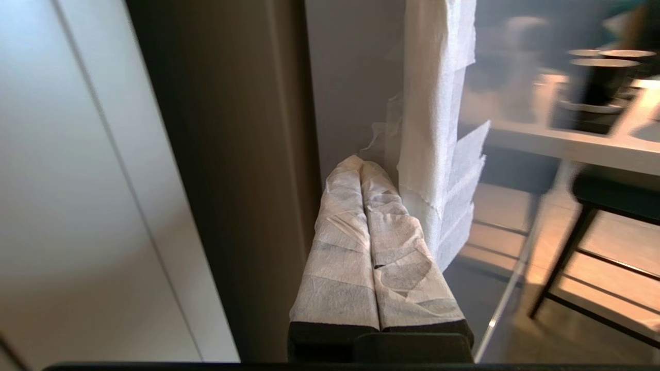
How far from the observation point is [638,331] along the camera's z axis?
1189 mm

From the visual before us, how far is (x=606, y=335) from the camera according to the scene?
1.18 meters

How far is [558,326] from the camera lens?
47.73 inches

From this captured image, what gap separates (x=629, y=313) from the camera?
1.25 metres

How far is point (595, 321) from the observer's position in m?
1.22

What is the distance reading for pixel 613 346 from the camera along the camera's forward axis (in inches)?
45.17

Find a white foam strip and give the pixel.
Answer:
[432,103]
